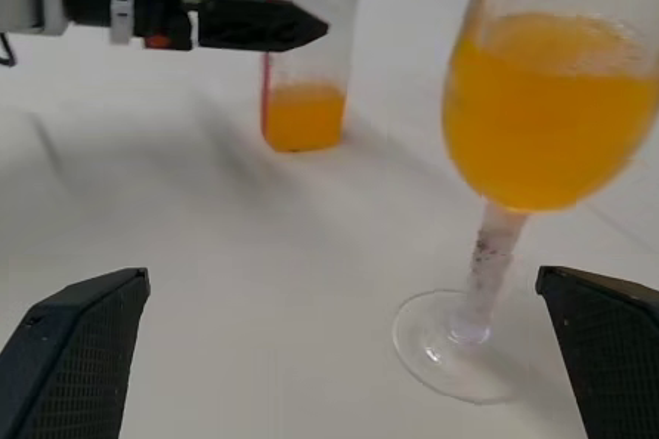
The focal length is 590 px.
The drink at (550, 104) is approximately 66 mm in width.
The drink at (550, 104) appears at a camera distance of 175 mm.
